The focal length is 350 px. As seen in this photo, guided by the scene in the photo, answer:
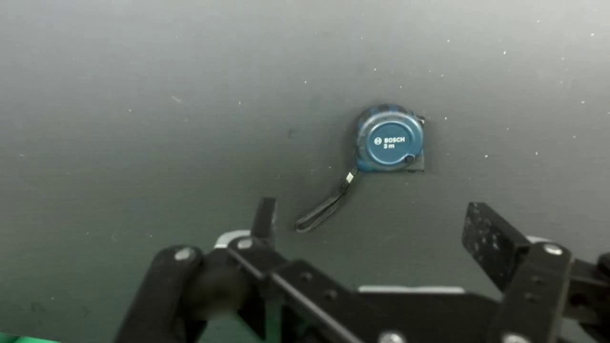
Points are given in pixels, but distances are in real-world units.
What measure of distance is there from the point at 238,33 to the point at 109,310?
1.243 feet

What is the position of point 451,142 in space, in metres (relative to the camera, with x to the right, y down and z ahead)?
(0.139, -0.030, 0.338)

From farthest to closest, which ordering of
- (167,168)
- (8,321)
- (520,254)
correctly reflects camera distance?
(8,321) → (167,168) → (520,254)

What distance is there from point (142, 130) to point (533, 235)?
418 mm

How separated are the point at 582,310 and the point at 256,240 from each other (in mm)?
110

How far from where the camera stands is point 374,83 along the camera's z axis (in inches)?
12.84

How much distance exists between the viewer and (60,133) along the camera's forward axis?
368 mm

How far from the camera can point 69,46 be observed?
0.336 meters

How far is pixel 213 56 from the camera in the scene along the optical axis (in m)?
0.330

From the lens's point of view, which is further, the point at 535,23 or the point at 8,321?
the point at 8,321

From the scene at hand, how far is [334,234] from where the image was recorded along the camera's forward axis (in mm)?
383

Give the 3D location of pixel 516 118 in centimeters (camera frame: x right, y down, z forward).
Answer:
(19.5, -5.1, 32.5)

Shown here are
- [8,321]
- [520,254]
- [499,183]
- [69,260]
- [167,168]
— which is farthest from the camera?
[8,321]

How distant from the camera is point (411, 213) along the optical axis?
0.367 m

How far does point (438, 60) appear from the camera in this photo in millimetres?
314

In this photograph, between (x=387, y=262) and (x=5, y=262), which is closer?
(x=387, y=262)

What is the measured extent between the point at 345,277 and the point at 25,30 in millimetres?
408

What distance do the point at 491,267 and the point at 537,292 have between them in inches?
2.08

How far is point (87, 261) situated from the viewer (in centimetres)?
42.4

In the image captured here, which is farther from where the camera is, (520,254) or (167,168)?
(167,168)

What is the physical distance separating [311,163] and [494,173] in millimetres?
181

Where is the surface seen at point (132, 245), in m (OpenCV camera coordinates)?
(-0.205, 0.084, 0.411)

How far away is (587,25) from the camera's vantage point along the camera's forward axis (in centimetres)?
29.4
